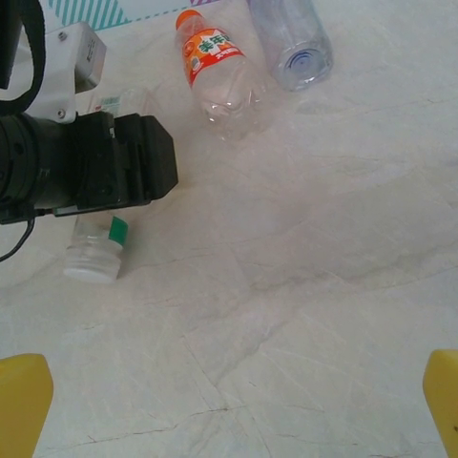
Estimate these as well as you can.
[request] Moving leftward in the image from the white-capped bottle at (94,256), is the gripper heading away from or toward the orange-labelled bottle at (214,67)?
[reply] Away from.
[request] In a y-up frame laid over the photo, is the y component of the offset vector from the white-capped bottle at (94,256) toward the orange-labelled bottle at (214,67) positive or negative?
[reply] Positive.
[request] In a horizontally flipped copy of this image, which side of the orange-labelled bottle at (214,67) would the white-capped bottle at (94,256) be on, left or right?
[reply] Right.
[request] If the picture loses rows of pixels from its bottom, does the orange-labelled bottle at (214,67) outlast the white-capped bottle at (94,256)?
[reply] Yes.
